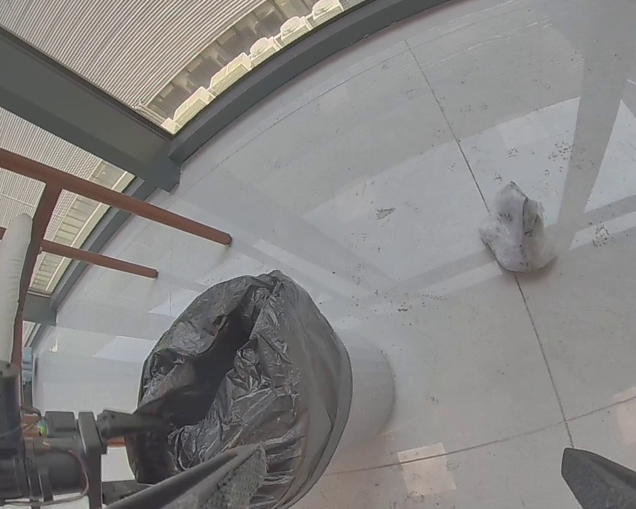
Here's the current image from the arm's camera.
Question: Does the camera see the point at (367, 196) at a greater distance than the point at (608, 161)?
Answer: yes

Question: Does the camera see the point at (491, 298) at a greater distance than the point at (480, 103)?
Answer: no

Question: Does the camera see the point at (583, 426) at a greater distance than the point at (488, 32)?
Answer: no

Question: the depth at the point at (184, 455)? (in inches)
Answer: 10.5 inches

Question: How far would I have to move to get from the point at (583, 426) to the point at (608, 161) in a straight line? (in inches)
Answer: 15.2 inches

